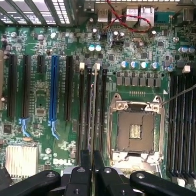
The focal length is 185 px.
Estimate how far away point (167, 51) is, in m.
0.255
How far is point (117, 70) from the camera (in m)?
0.259
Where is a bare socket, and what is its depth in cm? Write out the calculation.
Pixel: (134, 131)
Edge pixels: (107, 132), (163, 134)
Size in the image = √((163 − 107)² + (134 − 132)²) = 56 px
Physical size ≈ 7.8 cm
Distance from the camera = focal length × physical size / size in the image = 185 × 7.8 / 56 = 25.8 cm
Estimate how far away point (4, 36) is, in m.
0.270
